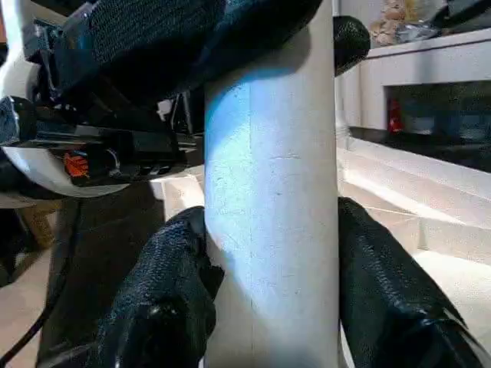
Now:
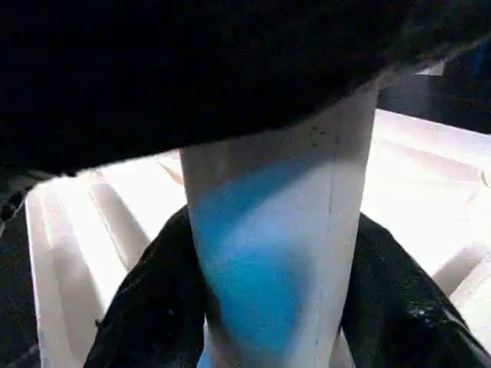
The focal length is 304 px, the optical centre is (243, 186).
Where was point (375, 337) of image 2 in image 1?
on the gripper
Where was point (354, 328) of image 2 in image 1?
on the gripper
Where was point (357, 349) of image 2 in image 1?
on the gripper
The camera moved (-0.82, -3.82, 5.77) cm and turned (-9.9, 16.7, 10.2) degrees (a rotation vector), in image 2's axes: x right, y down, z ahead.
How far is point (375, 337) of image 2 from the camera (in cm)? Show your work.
Match in image 1: it moves with the camera, so can't triangulate
Estimated depth ≈ 6.8 cm
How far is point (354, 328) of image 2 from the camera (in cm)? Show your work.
Match in image 1: it moves with the camera, so can't triangulate
Estimated depth ≈ 7.8 cm
